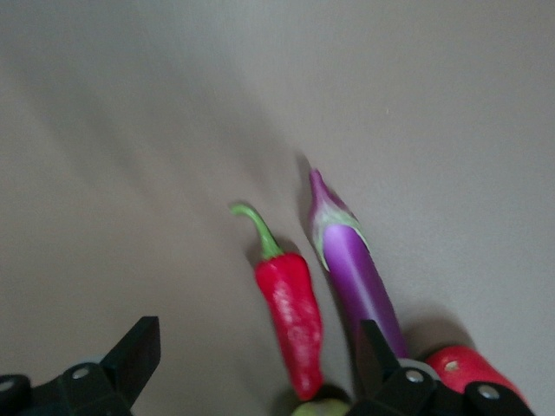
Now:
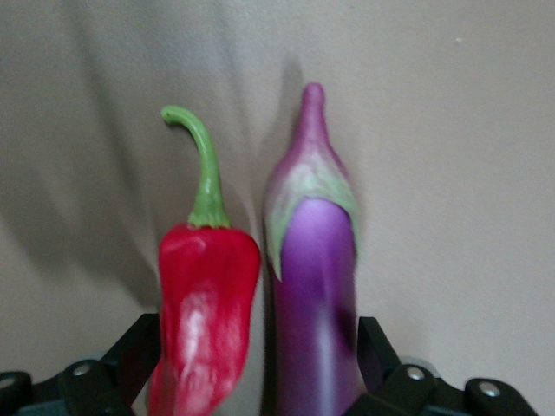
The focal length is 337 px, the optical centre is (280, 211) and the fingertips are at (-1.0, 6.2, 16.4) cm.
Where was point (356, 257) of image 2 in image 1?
[367, 248]
